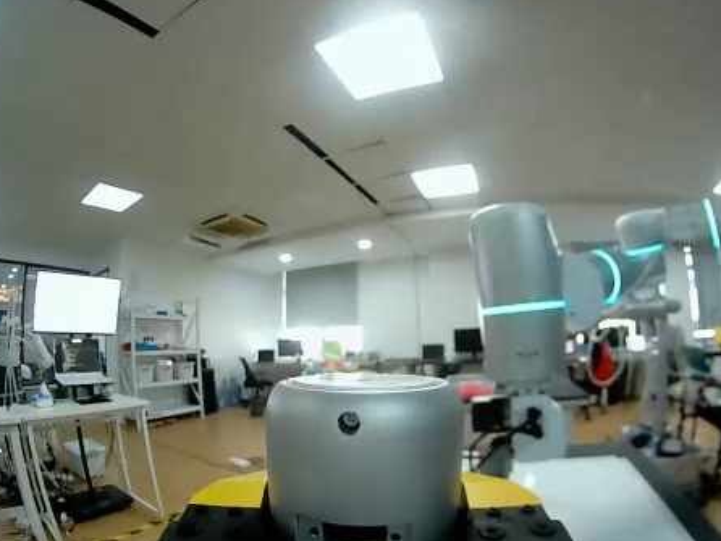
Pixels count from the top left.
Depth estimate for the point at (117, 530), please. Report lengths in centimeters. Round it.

approx. 111 cm

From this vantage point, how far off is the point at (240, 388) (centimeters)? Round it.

approx. 515 cm

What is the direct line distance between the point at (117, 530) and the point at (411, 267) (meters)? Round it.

approx. 4.78 m

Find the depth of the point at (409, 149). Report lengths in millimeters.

approx. 2844 mm

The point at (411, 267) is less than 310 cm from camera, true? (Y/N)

N

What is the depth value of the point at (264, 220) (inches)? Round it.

approx. 167 in

